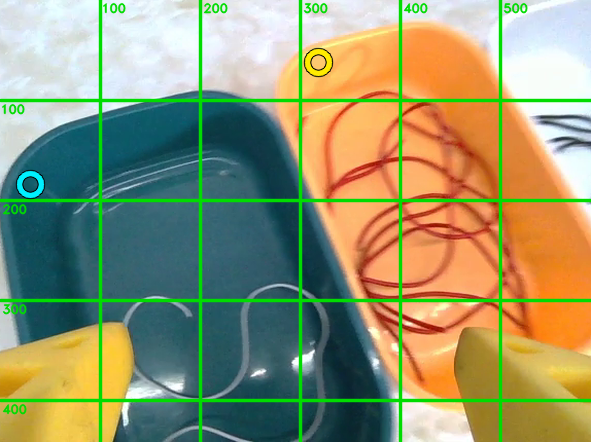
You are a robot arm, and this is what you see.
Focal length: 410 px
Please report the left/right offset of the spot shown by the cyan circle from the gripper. Left by 15.1 cm.
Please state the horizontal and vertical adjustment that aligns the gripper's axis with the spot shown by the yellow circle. Right by 1.7 cm / up by 3.3 cm.
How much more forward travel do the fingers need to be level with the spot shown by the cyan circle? Around 13.9 cm.
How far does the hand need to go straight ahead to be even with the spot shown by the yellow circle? Around 23.1 cm.
